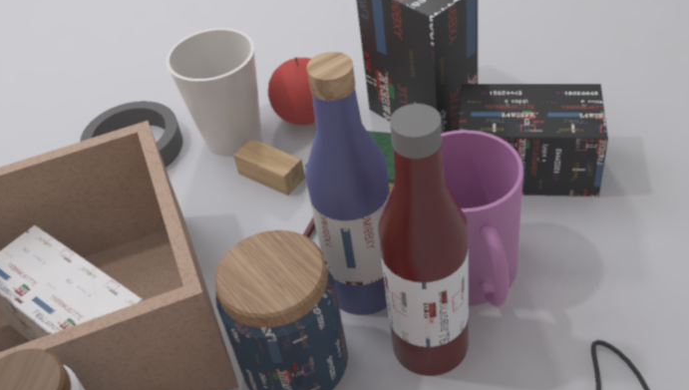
lens-to-box seen at 417,38 distance:
71.3 centimetres
the jar seen at 282,317 range from camera:
53.0 centimetres
the cup seen at 222,96 camera range:
75.3 centimetres
pixel 577,125 depth (from camera):
68.6 centimetres
depth reading for the bottle seen at 424,249:
51.3 centimetres
